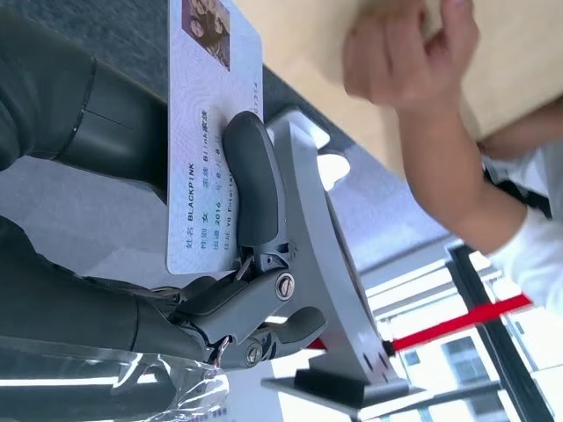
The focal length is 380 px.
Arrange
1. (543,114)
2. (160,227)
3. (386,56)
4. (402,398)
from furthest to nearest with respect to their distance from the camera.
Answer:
1. (160,227)
2. (402,398)
3. (543,114)
4. (386,56)

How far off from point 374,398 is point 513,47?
83.9 centimetres

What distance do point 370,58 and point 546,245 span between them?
0.487 m

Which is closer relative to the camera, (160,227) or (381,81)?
(381,81)

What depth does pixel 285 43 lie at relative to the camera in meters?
0.328

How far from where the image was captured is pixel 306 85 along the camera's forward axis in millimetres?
373

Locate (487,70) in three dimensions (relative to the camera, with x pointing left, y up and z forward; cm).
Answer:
(-22.7, 15.5, 43.2)

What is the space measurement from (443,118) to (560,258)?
395 millimetres

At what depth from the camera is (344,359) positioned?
109.3cm

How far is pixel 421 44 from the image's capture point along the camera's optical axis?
12.26 inches

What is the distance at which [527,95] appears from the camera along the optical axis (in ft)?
1.618

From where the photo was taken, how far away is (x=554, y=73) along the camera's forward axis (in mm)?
466

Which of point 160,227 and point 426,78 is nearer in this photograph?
point 426,78

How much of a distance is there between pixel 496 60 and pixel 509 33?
0.033m

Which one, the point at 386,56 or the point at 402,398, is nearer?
the point at 386,56

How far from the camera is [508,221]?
59.9cm

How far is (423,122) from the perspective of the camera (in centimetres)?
39.5

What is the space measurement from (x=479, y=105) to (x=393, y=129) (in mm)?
117

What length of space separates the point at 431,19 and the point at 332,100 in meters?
0.112

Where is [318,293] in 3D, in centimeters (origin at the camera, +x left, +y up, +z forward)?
(-11.4, -26.2, 120.9)

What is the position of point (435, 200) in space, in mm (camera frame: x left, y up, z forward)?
(-206, 15, 523)

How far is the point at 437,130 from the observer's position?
1.337 ft

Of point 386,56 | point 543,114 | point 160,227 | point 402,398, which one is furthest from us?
point 160,227
